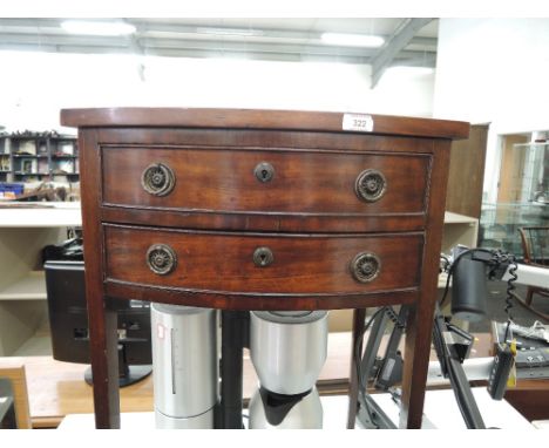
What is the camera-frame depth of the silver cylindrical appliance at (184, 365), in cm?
72.0
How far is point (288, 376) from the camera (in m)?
0.708
